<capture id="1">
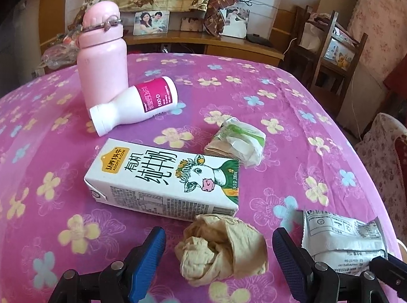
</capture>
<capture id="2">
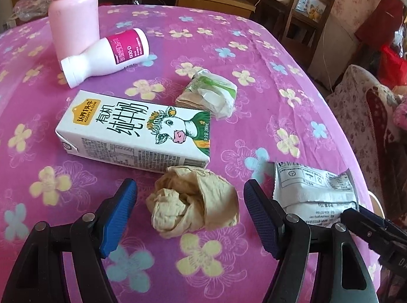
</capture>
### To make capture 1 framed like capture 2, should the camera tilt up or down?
down

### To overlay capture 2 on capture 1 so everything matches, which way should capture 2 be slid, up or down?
down

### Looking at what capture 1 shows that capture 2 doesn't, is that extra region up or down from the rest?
up

